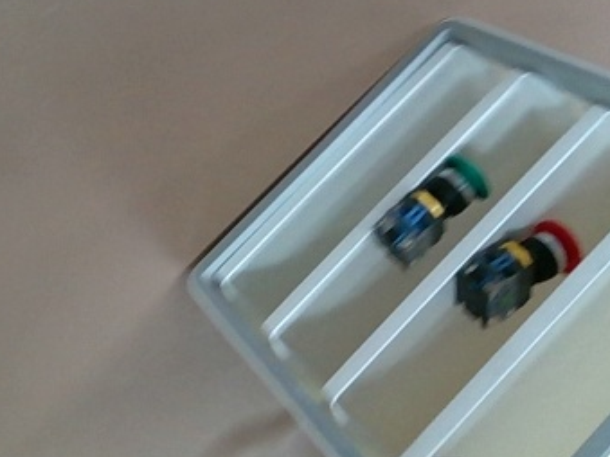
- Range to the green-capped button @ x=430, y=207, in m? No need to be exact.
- 0.45 m.
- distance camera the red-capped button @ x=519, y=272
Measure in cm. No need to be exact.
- 42 cm.
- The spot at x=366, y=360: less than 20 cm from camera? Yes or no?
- No.
